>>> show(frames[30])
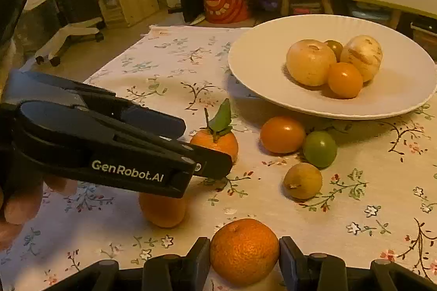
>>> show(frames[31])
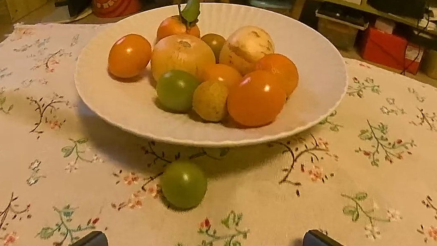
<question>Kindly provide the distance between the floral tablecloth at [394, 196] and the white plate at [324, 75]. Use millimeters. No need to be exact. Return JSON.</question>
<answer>{"answer_mm": 103}</answer>
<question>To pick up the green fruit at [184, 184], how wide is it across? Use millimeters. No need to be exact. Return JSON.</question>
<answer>{"answer_mm": 27}</answer>
